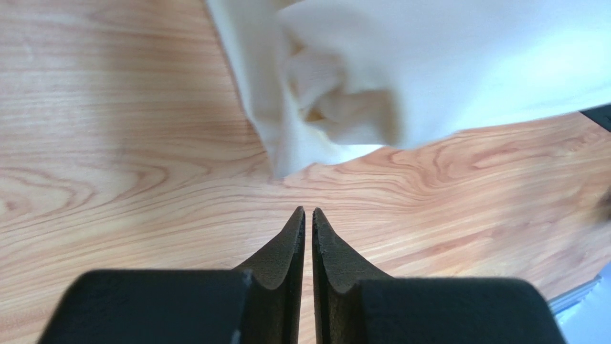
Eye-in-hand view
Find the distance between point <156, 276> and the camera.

3.3 centimetres

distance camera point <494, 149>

23.4 centimetres

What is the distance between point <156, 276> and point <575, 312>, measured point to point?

98.5 centimetres

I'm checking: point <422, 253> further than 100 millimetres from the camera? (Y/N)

Y

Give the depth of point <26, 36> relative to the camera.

9.5 centimetres

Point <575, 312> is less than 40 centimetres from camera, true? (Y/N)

N

